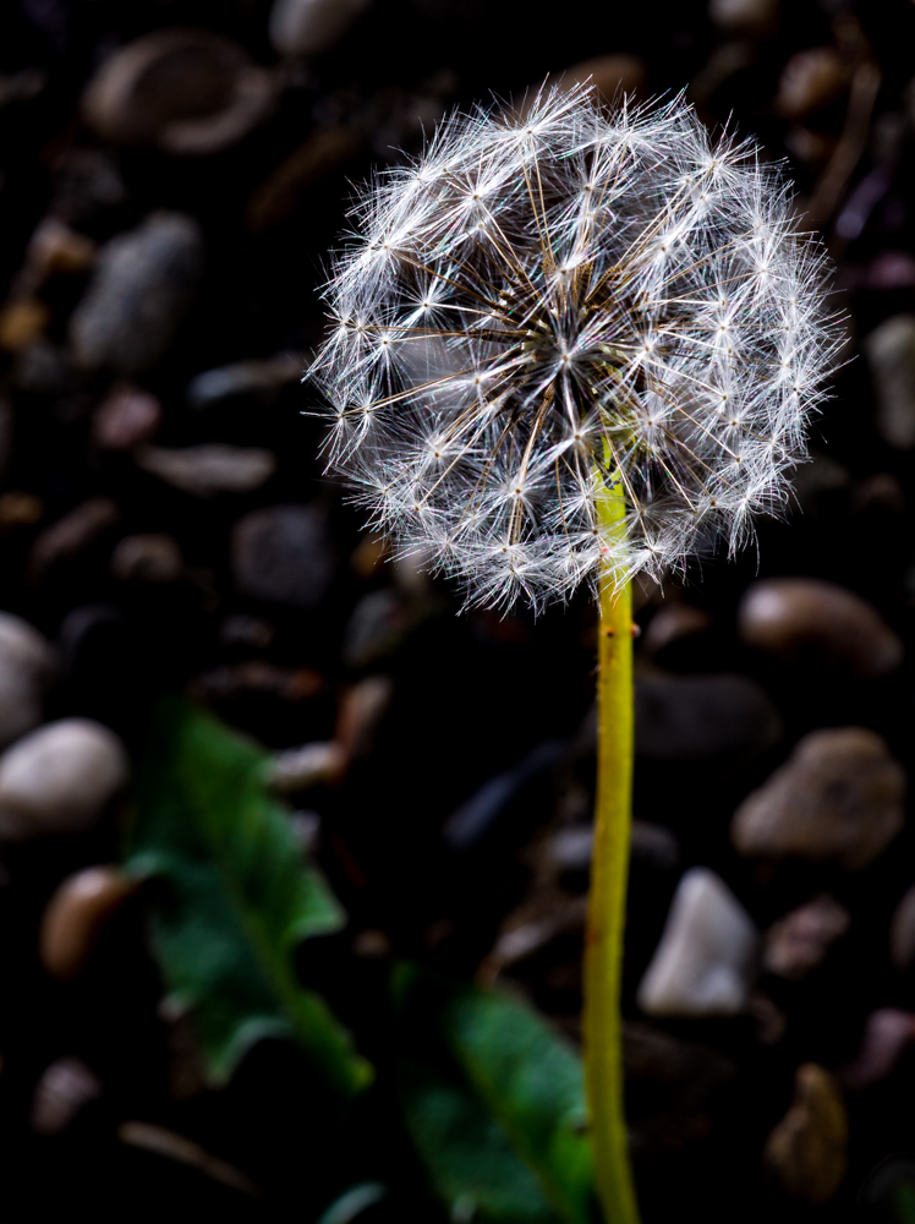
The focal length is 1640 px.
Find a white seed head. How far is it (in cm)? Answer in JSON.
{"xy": [573, 344], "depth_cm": 12.9}
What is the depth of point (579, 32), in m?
0.22
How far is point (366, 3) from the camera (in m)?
0.23
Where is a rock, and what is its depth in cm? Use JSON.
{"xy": [177, 93], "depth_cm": 23.4}
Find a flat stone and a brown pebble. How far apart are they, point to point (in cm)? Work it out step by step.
Flat stone: at (818, 626), depth ~ 20.0 cm
Brown pebble: at (826, 802), depth ~ 19.6 cm
Offset across the image ~ 2.1 cm
Depth offset = 20.0 - 19.6 = 0.4 cm
Straight-line distance = sqrt(offset across the image**2 + depth offset**2) = sqrt(2.1**2 + 0.4**2) = 2.1 cm
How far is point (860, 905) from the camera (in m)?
0.20
